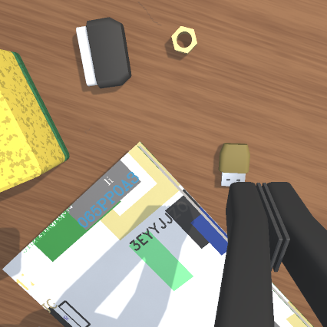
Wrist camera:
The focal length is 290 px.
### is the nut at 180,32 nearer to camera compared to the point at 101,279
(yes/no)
Yes

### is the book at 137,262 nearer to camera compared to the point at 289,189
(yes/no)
No

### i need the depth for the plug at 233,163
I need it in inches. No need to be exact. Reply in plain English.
From the viewpoint of this photo, the plug at 233,163 is 7 in away.

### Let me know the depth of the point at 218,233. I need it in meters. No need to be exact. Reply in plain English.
The point at 218,233 appears at a camera distance of 0.18 m.

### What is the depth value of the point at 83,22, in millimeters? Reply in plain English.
From the viewpoint of this photo, the point at 83,22 is 171 mm away.

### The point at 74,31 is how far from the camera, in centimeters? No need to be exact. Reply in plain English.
The range from the camera to the point at 74,31 is 17 cm.

